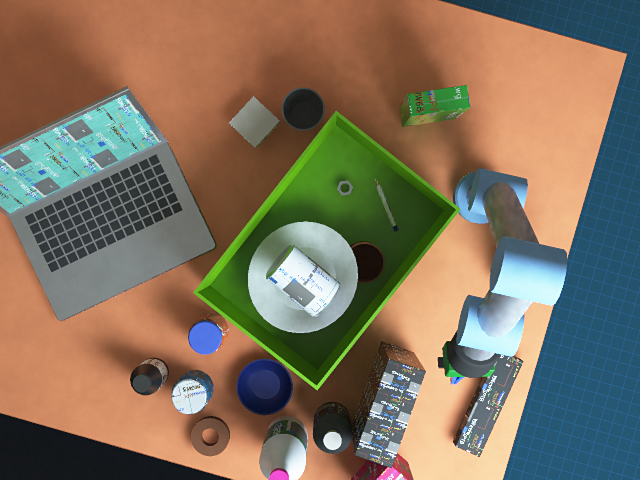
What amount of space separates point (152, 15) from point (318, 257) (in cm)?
53.2

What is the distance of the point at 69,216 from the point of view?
70.02 inches

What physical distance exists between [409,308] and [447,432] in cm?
23.6

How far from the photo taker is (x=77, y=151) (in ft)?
5.534

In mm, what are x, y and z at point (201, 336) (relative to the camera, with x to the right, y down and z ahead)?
(-202, 165, 1682)

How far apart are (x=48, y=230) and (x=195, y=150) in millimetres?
301

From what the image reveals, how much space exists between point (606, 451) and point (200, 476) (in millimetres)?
1039

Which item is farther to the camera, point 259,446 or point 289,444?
point 259,446

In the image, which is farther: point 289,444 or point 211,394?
point 211,394

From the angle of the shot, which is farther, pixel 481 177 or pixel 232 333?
pixel 232 333

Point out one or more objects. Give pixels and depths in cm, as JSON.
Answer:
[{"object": "mug", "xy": [368, 261], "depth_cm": 178.1}, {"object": "bottle", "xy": [149, 376], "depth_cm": 168.9}]

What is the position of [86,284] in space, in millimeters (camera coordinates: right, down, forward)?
(-422, 80, 1781)

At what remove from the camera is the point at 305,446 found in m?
1.669

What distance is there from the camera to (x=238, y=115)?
1.750 m

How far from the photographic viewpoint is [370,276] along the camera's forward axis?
1.781m

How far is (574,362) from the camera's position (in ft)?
8.207

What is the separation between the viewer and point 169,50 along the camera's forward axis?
5.847 ft

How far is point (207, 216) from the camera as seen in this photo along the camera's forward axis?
178.8cm
